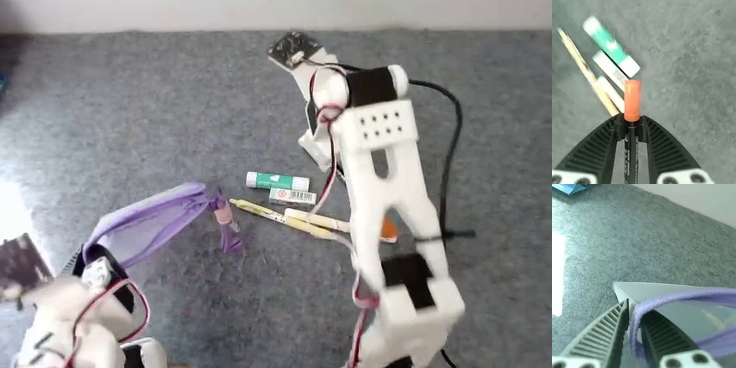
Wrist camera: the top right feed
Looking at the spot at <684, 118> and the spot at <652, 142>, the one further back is the spot at <684, 118>.
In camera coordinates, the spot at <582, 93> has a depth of 24 centimeters.
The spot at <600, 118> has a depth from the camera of 25 centimeters.
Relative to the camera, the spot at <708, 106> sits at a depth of 26 centimeters.
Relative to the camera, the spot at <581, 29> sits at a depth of 22 centimeters.
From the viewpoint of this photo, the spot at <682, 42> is 24 centimeters away.
